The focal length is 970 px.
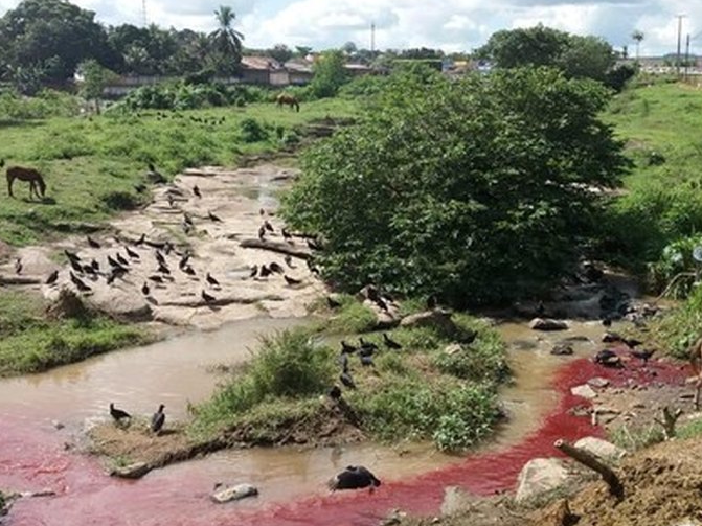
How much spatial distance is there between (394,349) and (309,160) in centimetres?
962

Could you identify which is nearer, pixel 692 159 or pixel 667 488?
pixel 667 488

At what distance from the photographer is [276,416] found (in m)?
15.9

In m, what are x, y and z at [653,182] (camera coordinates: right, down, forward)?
(10.94, -2.92, 35.00)

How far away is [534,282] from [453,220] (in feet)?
8.40

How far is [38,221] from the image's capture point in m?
30.7

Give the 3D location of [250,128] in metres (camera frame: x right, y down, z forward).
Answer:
(-6.03, -8.12, 58.71)

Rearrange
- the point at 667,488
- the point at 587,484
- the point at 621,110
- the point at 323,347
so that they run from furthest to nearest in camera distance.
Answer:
the point at 621,110, the point at 323,347, the point at 587,484, the point at 667,488

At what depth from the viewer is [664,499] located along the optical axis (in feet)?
28.7

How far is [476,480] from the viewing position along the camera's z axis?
46.6 ft

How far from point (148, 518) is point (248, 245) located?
18192 millimetres

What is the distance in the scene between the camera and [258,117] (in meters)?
66.3

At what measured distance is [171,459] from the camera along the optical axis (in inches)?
590

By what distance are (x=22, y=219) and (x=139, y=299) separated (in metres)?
8.59

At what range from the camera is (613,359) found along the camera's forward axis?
1938 cm

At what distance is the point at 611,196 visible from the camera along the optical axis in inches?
1309

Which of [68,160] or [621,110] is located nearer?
[68,160]

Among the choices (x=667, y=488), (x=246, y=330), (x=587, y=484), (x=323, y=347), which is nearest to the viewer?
(x=667, y=488)

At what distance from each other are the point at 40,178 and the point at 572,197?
18082 millimetres

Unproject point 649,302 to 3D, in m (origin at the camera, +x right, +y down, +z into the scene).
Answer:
(7.41, 0.99, 24.05)

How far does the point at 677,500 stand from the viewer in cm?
867

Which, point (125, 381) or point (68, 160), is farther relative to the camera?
point (68, 160)

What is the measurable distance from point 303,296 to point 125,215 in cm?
1242
